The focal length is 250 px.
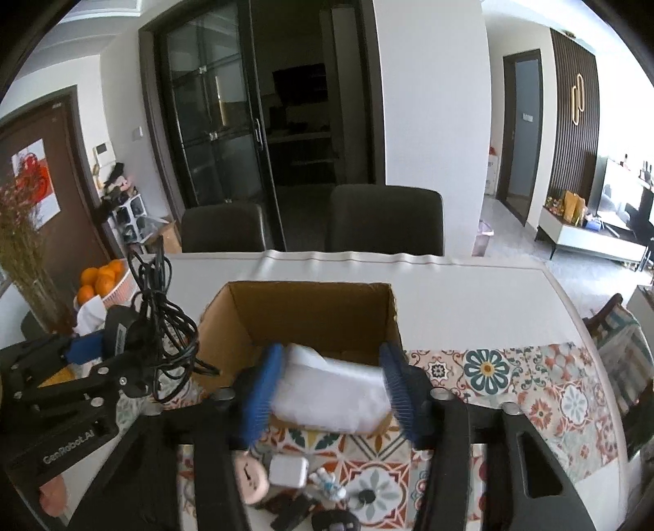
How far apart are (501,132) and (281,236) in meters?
3.217

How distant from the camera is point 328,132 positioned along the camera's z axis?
282.1 centimetres

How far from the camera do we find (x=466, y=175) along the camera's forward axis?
118.9 centimetres

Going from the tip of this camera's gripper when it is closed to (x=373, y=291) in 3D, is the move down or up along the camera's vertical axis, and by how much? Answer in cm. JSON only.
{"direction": "up", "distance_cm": 2.3}

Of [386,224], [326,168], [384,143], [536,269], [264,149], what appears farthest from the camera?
[326,168]

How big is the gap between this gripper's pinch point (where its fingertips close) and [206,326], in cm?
22.8

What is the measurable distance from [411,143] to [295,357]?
1353 mm

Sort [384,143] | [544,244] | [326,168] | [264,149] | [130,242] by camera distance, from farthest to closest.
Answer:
[326,168]
[544,244]
[130,242]
[264,149]
[384,143]

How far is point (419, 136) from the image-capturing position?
110.9cm

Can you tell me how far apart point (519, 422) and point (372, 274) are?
52.9cm

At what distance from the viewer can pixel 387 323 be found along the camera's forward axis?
32.4 cm

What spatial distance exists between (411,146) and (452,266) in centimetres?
89.9

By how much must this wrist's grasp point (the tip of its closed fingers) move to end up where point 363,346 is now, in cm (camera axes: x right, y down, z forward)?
(4.9, 6.5, 25.3)

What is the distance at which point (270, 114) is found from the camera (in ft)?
9.182

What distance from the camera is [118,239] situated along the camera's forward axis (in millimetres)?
1587

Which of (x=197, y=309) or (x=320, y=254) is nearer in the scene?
(x=197, y=309)

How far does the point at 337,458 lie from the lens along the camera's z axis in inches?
10.85

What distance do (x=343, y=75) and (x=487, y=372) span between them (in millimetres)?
1578

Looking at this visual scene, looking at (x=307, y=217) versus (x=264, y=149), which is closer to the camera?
(x=264, y=149)

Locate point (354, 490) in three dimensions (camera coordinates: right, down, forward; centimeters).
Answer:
(3.1, 26.5, 23.7)

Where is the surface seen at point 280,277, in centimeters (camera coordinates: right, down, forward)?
(-12.2, -1.0, 60.0)

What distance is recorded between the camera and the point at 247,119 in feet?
4.194

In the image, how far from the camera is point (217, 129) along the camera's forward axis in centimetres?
132.9

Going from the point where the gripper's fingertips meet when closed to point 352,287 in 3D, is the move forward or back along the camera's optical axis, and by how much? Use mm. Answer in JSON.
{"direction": "forward", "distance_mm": 186}

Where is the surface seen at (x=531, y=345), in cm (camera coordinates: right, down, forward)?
(38.9, 12.4, 36.2)

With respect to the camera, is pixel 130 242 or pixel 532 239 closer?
pixel 130 242

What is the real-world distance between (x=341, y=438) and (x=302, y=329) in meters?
0.173
